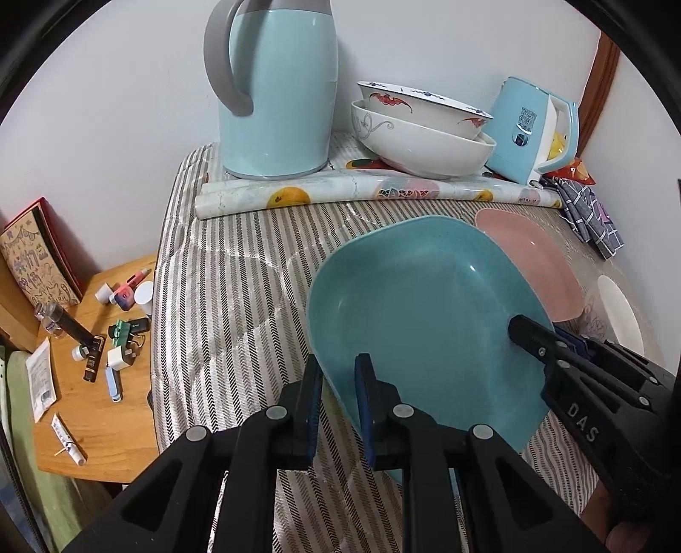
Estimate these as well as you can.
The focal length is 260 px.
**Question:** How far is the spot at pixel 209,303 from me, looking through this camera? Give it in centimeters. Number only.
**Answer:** 16.9

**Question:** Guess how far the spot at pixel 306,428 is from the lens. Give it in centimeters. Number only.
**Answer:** 7.3

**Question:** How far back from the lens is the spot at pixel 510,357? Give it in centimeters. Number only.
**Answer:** 14.2

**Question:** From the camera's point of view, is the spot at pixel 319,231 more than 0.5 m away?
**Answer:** nope

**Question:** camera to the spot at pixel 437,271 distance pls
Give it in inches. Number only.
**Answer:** 6.8

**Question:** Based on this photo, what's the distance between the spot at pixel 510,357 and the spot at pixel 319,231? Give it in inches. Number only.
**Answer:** 7.1

